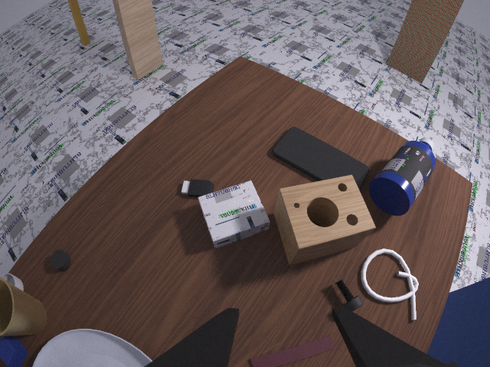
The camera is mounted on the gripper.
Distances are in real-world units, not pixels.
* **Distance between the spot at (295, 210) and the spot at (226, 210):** 89 millimetres
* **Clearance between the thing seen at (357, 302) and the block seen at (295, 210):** 37 millimetres
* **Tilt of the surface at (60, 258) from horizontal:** 1 degree
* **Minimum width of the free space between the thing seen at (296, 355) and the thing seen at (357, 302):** 34 millimetres
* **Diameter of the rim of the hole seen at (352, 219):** 14 millimetres
